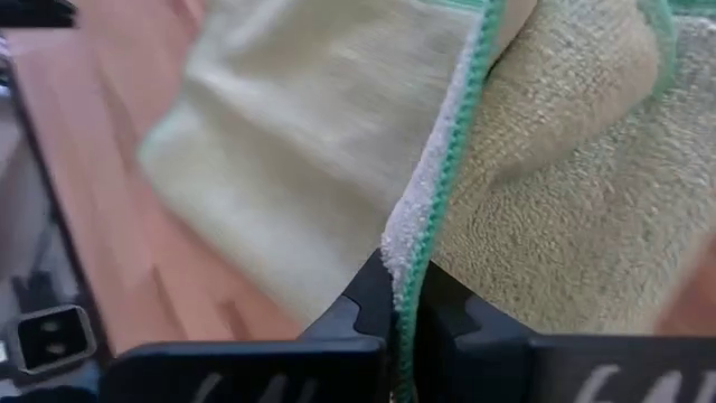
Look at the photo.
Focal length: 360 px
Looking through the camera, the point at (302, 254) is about 0.198 meters away.
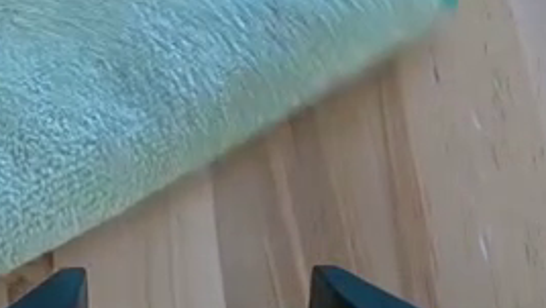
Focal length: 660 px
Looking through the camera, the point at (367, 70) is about 0.193 meters away.
